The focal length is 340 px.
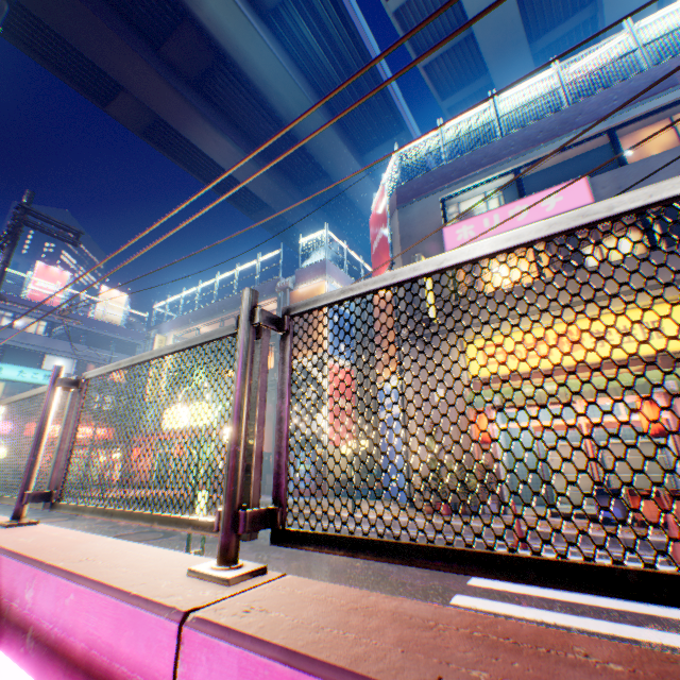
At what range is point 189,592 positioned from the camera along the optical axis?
3.99 ft

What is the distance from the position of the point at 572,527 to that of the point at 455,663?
9.19 metres

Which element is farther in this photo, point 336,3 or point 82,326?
point 82,326

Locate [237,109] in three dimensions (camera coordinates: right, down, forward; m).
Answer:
(-7.52, -16.86, 24.92)

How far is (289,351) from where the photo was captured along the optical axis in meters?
1.79

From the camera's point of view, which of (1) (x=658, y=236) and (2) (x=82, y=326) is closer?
(1) (x=658, y=236)

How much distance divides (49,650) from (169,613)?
801mm

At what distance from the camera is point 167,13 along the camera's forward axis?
19516 millimetres

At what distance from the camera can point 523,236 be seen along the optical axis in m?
1.28

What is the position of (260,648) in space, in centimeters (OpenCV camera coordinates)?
(-20, 79, 87)

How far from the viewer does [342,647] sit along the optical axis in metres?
0.84

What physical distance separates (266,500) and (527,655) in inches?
590

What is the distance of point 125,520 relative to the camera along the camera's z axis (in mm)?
2186

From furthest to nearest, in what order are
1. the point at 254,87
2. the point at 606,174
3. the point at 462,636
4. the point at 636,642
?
the point at 254,87
the point at 606,174
the point at 636,642
the point at 462,636

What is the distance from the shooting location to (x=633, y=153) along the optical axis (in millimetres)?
10750

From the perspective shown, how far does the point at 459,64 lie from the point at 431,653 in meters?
28.2

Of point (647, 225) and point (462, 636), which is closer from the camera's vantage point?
point (462, 636)

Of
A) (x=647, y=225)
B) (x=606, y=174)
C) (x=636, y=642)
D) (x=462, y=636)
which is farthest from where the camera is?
(x=606, y=174)

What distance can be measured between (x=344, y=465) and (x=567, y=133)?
16.5 metres

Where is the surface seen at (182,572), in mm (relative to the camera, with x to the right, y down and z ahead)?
(-671, 987, 1445)

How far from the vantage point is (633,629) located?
11.5 feet

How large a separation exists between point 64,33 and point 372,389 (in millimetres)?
26445

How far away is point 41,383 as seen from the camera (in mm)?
30328
